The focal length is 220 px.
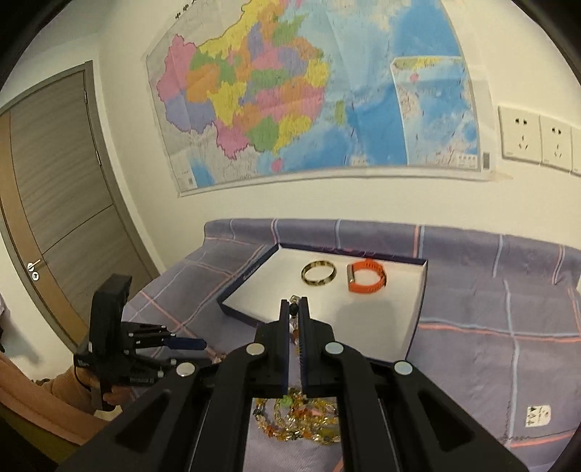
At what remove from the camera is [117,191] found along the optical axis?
3.561ft

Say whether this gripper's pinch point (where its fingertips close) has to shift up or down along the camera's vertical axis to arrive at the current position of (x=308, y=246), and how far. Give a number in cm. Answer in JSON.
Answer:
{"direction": "up", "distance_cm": 4.7}

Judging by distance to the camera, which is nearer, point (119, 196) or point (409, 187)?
point (409, 187)

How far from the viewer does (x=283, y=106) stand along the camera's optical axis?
1.240 ft

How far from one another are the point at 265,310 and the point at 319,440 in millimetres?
219

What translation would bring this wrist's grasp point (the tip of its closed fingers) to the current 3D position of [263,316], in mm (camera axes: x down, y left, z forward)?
(65, 45, 209)

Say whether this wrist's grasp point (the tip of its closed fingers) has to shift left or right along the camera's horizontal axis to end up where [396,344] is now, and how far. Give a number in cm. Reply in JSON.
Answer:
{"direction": "right", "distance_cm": 12.7}

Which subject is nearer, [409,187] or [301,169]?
[409,187]

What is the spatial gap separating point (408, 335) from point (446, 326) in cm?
5.5

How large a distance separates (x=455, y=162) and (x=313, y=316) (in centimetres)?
34.0

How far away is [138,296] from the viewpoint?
0.48 metres

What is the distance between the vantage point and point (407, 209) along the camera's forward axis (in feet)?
1.21

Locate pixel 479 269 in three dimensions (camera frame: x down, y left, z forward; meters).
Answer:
(0.034, -0.348, 0.301)

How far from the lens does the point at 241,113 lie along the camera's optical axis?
436mm

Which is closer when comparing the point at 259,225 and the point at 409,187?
the point at 409,187

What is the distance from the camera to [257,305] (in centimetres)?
36.3

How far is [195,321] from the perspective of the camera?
0.36 m

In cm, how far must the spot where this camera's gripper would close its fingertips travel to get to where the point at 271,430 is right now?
16.1

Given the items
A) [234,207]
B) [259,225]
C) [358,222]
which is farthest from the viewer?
[234,207]

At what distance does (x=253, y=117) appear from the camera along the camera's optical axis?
42.8 cm

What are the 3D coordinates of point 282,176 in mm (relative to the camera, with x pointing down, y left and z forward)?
(-170, 21, 484)

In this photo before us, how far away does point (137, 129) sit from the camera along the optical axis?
0.73 meters

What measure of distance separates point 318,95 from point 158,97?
2.072ft

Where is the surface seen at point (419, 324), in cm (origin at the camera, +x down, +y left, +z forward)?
(9.5, -16.8, 24.7)

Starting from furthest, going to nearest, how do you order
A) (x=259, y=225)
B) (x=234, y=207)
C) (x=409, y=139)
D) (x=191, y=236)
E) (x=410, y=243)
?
(x=191, y=236) > (x=234, y=207) > (x=259, y=225) > (x=410, y=243) > (x=409, y=139)

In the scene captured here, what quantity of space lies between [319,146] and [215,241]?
16.54 inches

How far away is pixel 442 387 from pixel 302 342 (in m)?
0.21
